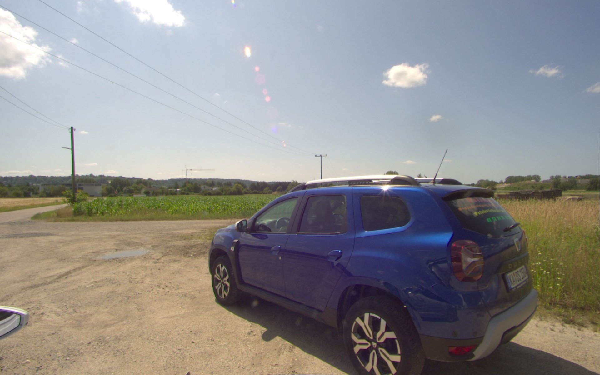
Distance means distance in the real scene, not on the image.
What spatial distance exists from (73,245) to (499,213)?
10851mm

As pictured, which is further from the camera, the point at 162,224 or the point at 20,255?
the point at 162,224

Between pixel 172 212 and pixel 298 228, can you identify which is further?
pixel 172 212

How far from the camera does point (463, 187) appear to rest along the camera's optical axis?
2.81 m

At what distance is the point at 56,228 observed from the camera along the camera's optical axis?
1333 cm

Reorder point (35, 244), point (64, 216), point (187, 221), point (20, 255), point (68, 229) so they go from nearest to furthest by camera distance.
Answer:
point (20, 255) → point (35, 244) → point (68, 229) → point (187, 221) → point (64, 216)

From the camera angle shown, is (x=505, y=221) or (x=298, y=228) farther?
(x=298, y=228)

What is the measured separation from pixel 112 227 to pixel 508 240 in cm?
1543

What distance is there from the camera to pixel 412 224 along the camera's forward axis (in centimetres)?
239

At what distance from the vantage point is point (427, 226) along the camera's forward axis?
7.55 feet

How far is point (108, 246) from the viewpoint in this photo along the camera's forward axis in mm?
9113

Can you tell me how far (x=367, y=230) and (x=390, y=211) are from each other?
0.93 feet

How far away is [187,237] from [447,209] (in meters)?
9.95

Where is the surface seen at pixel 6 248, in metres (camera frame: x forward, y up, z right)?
(8.66, -1.51, -8.30)

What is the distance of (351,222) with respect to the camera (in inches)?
109

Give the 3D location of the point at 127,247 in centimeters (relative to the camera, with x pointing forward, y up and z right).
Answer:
(894, -154, -503)

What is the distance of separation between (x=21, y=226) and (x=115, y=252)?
10.0 m

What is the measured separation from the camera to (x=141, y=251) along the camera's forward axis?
8.37 metres

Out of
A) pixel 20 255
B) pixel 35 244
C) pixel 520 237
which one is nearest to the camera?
pixel 520 237

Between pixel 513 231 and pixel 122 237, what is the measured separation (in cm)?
1135

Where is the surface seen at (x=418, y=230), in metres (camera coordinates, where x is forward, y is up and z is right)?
(2.32, -0.27, 0.90)

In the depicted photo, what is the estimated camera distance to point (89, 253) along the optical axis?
817 centimetres

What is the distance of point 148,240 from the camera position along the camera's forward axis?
1026cm
